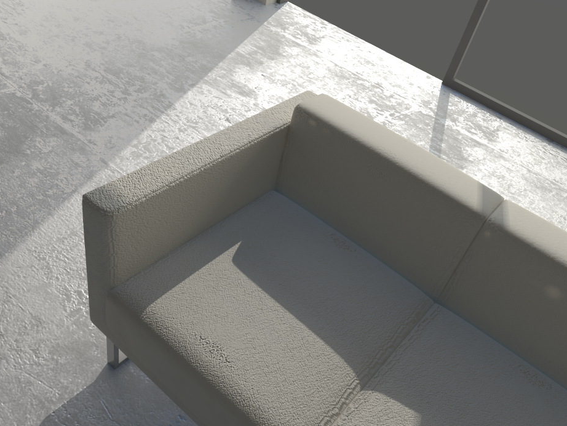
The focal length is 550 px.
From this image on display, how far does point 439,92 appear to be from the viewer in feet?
10.4

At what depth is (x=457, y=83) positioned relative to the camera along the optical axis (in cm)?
318

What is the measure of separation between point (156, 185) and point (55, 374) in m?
0.65

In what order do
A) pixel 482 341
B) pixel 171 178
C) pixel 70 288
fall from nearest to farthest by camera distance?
1. pixel 171 178
2. pixel 482 341
3. pixel 70 288

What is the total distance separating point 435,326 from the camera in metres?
1.35

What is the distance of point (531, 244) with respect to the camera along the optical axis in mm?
1202

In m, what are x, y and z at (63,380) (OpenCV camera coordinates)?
(-0.59, 0.45, 1.44)

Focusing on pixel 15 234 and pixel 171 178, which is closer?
pixel 171 178

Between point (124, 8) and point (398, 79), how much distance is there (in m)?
1.64

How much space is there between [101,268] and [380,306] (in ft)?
2.20

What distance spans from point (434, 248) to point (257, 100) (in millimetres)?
1577

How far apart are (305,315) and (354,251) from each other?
0.28m

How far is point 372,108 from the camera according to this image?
9.40 feet

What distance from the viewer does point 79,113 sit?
91.8 inches

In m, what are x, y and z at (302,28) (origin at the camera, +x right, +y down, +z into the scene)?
(0.12, -1.16, 3.44)

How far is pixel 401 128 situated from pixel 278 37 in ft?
3.34

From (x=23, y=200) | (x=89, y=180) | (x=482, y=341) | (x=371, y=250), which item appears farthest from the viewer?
(x=89, y=180)

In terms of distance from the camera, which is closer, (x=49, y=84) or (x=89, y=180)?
(x=89, y=180)

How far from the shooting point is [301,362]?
1.18 m

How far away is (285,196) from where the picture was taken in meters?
1.61

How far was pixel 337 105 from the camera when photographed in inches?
58.6

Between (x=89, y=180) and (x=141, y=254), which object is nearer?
(x=141, y=254)

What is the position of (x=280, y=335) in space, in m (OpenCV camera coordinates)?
(-0.01, 0.27, 1.22)
